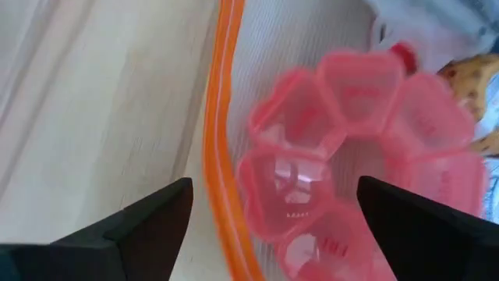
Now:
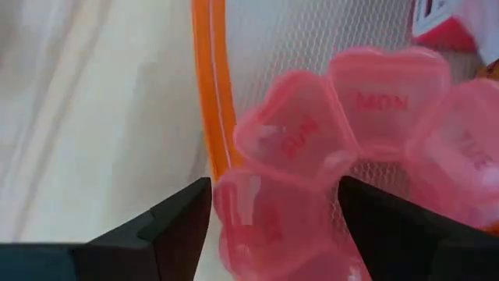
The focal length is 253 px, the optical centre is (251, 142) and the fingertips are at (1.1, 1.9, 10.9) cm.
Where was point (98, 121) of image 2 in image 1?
[83, 106]
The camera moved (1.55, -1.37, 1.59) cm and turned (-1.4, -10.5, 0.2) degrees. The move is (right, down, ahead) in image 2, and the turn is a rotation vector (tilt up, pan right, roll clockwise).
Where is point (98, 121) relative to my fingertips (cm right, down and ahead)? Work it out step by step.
Match in image 1: (83, 106)
Lens distortion: small
Without the rotation = (83, 106) rotated by (1.4, 10.5, -0.2) degrees = (143, 104)
Shift in x = 143 − 98 = 45 px
Pixels from centre = 143 − 251 = -108 px
Depth = (focal length × move right − pixels from centre × move ahead) ÷ shift = (253 × 1.55 − (-108) × 1.59) ÷ 45 = (392.15 − (-171.72)) ÷ 45 = 563.87 ÷ 45 = 12.5 cm
Right of the camera = (x − centre x) × depth ÷ focal length = (98 − 251) × 12.5 ÷ 253 = -7.6 cm
Down from the camera = (y − centre y) × depth ÷ focal length = (121 − 142) × 12.5 ÷ 253 = -1.0 cm
From the fingertips = (right, down, depth) − fingertips = (-7.6, -1.0, 12.5) − (1.1, 1.9, 10.9) = (-8.7, -2.9, 1.6) cm
Would the fingertips close on that exact spot? no
